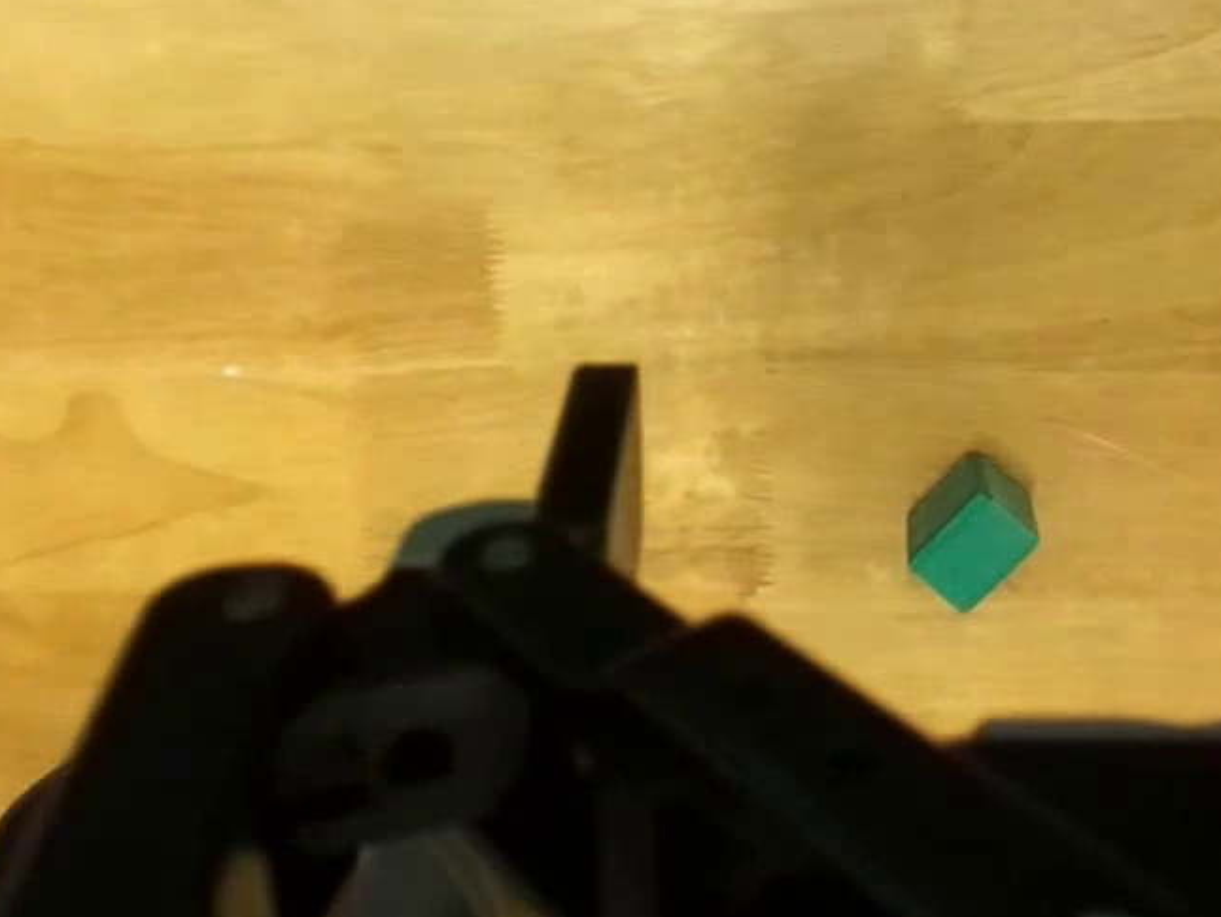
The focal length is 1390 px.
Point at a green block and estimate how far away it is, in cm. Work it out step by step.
Position in the image: (972, 536)
Edges: (927, 490), (1010, 573)
Size in pixels = sqrt((1010 - 927)^2 + (573 - 490)^2) = 117 px
Physical size: about 3.6 cm
Depth = focal length * physical size / size in pixels = 1390 * 3.6 / 117 = 42.8 cm
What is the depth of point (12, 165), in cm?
43.9
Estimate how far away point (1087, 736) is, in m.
0.10
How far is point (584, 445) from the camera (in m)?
0.13
